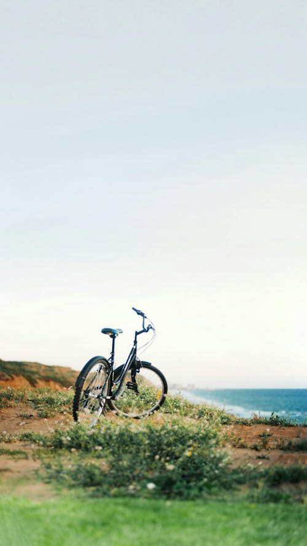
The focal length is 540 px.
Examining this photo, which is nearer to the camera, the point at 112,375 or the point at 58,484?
the point at 58,484

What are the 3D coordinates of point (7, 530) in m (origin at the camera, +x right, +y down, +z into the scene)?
(-1.37, 2.41, 5.10)

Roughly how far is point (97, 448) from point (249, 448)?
2713 mm

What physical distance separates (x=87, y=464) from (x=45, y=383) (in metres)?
16.6

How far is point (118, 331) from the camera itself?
10656 millimetres

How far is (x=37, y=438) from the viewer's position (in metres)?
9.06

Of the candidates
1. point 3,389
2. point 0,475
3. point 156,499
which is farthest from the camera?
point 3,389

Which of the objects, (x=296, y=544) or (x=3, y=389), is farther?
(x=3, y=389)

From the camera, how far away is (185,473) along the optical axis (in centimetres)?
645

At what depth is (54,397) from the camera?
562 inches

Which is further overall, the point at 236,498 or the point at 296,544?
the point at 236,498

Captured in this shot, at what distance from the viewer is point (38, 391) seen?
16.3 m

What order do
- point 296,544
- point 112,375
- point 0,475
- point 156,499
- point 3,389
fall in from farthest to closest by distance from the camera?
point 3,389
point 112,375
point 0,475
point 156,499
point 296,544

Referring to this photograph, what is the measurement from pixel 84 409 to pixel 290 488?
4.54 meters

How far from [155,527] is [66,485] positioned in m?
1.85

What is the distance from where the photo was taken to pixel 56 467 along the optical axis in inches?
274

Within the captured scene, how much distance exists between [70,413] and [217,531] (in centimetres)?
791

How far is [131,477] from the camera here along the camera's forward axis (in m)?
6.43

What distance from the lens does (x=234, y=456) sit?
7.93 metres

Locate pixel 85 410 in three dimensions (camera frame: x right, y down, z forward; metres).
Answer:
(-1.22, 2.48, 9.80)

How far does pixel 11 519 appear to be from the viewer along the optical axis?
5.27 m

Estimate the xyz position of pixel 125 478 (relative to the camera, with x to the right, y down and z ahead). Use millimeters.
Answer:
(-330, 2420, 6410)

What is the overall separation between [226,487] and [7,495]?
2.49 m
